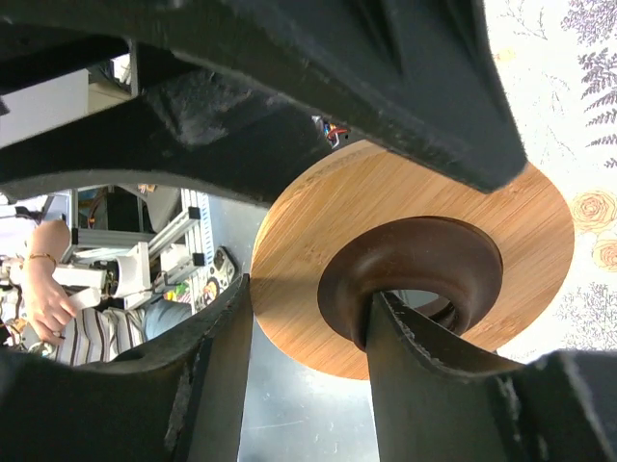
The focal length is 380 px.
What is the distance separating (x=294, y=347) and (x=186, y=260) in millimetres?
741

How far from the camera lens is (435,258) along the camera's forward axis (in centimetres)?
12.4

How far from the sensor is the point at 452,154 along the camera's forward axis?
7.4cm

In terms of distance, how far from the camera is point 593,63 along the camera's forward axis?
0.323 metres

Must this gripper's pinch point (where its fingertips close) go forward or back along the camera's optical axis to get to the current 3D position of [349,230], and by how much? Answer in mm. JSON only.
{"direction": "back", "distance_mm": 26}

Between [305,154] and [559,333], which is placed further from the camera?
[559,333]

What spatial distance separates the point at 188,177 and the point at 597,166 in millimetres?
346

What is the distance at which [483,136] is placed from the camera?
0.248 ft

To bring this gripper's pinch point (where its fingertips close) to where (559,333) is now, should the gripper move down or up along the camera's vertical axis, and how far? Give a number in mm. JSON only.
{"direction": "down", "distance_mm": 67}

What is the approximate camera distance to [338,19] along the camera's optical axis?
0.061 m

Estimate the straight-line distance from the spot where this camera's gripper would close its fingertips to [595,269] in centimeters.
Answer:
29.0

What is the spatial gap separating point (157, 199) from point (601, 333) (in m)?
1.994

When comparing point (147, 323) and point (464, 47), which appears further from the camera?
point (147, 323)

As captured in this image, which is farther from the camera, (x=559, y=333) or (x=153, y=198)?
(x=153, y=198)

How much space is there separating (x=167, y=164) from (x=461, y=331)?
0.118 metres

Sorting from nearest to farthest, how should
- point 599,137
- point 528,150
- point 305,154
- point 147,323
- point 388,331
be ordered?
point 388,331 < point 305,154 < point 599,137 < point 528,150 < point 147,323

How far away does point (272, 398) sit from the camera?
608mm

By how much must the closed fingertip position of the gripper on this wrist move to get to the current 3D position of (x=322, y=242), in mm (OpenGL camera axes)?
(5, 17, 23)

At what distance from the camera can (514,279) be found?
137 millimetres

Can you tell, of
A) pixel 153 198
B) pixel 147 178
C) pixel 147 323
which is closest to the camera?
pixel 147 178

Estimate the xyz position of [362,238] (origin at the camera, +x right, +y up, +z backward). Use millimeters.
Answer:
(16, -1, -125)

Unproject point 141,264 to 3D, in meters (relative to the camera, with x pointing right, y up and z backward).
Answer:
(-0.440, -0.075, -0.968)

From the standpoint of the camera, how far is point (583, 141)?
0.324 meters

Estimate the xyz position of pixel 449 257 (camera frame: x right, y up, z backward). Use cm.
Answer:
(4.5, -0.7, -12.4)

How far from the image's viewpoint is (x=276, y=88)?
0.065 m

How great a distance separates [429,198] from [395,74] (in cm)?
5.7

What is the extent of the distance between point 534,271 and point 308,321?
8.5cm
